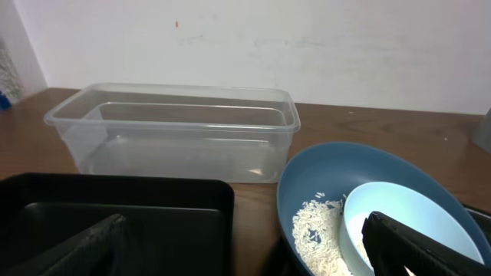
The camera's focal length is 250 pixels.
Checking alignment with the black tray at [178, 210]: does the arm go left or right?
For the black tray at [178, 210], it's left.

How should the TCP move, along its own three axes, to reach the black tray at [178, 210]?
You'd move 87 mm left, 147 mm down and 171 mm forward.

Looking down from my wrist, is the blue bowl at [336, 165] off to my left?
no

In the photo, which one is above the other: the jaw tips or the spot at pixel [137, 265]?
In the photo, the jaw tips are above the spot at pixel [137, 265].

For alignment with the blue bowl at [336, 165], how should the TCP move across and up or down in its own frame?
To line the gripper up with the blue bowl at [336, 165] in its own frame, it should move 115 mm right and 101 mm down.

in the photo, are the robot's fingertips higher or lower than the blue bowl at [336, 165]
The robot's fingertips are lower in the photo.

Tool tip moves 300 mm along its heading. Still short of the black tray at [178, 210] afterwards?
no

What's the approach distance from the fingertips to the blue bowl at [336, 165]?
204 mm along the approach axis.

